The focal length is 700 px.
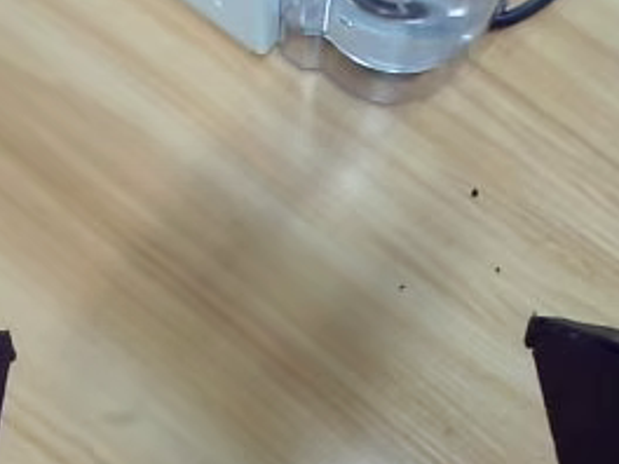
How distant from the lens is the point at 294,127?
0.301 meters

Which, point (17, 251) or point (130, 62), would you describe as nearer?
point (17, 251)

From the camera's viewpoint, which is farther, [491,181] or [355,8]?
[491,181]

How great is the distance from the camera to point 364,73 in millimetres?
287

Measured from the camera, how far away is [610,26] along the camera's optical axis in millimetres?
318

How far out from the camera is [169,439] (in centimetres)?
26.3

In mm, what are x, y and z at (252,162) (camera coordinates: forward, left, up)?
(296, 24, 28)

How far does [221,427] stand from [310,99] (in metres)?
0.140

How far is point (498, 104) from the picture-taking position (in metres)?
0.307

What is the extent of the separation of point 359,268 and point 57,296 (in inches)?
4.85

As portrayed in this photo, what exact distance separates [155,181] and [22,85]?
0.230 feet

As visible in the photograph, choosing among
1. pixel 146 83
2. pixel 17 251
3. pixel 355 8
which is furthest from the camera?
pixel 146 83

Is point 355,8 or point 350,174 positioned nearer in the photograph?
point 355,8

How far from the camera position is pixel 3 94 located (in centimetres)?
29.9

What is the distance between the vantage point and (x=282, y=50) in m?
0.305

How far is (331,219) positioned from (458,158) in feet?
0.189

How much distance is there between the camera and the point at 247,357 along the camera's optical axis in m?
0.274

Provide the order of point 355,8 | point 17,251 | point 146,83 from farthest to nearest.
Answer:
point 146,83 → point 17,251 → point 355,8

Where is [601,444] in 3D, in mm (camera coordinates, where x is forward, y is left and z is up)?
(98, -42, -30)

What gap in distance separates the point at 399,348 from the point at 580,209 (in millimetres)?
93

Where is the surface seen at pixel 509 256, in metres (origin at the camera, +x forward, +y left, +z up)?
(0.290, -0.081, -0.011)

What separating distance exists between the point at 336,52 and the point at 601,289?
0.140 meters

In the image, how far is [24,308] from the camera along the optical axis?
0.275 m
